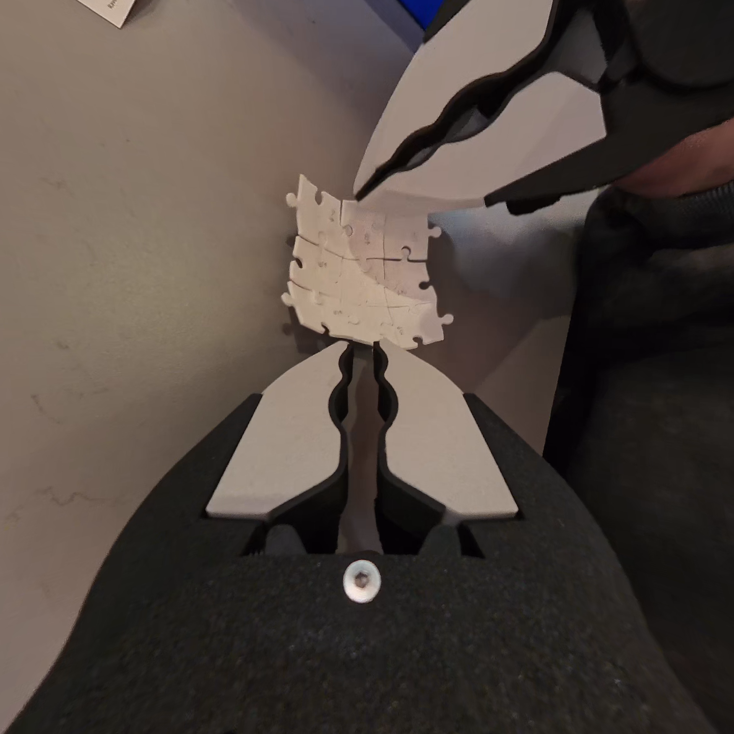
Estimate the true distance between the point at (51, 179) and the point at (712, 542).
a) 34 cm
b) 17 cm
a

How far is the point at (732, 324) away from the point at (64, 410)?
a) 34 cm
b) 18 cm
a

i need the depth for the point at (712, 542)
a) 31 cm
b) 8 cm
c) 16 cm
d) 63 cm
c

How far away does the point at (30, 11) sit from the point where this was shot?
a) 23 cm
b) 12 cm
b

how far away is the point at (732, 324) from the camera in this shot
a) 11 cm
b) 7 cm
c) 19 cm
c

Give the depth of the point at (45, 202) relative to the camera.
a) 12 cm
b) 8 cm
a

